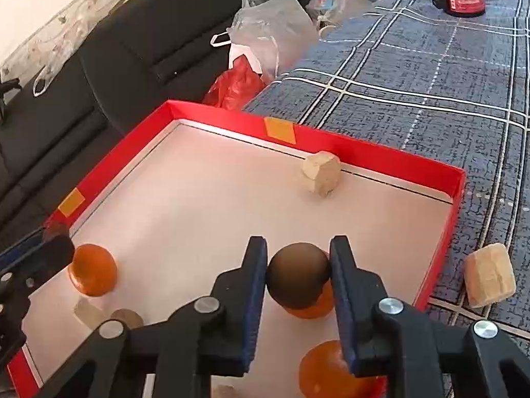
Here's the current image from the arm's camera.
brown ball pixel - (x=298, y=274)
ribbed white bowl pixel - No ribbed white bowl visible
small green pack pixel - Can't see any small green pack
red tray (x, y) - (x=440, y=218)
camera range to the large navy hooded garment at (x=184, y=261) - No large navy hooded garment in this image
